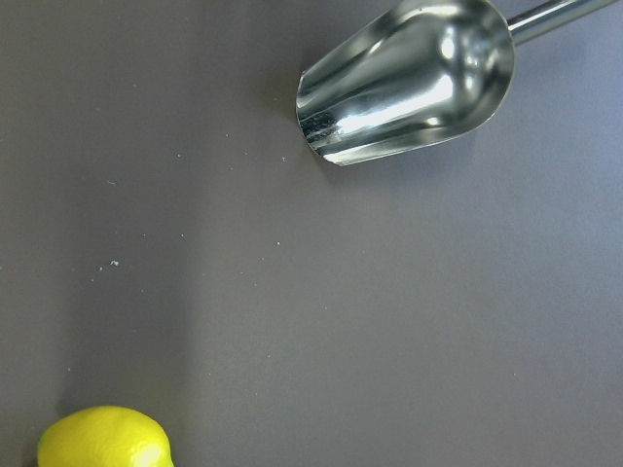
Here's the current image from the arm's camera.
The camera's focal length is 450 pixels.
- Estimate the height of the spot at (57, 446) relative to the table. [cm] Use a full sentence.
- The spot at (57, 446) is 3.7 cm above the table.
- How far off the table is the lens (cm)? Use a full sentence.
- The lens's height over the table is 33.9 cm.
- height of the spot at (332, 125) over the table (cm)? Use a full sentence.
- The spot at (332, 125) is 1.5 cm above the table.
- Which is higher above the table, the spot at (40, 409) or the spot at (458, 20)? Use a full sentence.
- The one that's higher is the spot at (458, 20).
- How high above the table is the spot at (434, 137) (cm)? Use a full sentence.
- Relative to the table, the height of the spot at (434, 137) is 2.2 cm.
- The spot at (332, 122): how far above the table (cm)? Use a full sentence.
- The spot at (332, 122) is 1.6 cm above the table.
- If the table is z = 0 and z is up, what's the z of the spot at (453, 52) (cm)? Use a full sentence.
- Relative to the table, the height of the spot at (453, 52) is 3.5 cm.
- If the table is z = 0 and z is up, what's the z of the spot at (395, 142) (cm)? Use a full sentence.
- Measured up from the table, the spot at (395, 142) is at 1.8 cm.
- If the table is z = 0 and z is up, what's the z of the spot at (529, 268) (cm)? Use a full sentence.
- Relative to the table, the height of the spot at (529, 268) is 0.0 cm.
